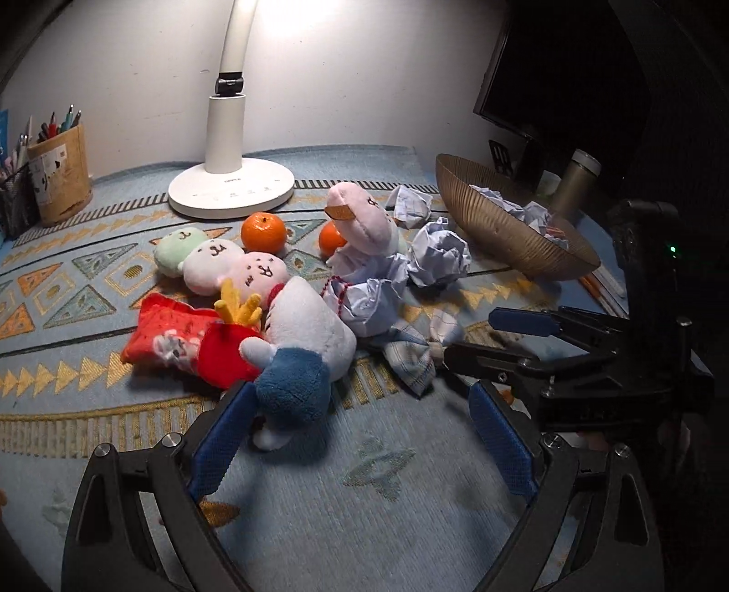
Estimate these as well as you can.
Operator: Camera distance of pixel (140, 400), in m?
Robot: Somewhere near 0.119 metres.
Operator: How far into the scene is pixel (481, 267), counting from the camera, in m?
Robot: 0.303 metres, roughly.
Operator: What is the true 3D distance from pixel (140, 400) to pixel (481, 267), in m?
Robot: My estimate is 0.341 metres.
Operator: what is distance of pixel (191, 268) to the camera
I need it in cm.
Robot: Roughly 16.3 centimetres.
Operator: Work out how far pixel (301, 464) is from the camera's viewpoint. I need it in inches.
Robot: That's 4.9 inches.
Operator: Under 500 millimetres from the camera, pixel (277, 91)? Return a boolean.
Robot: true
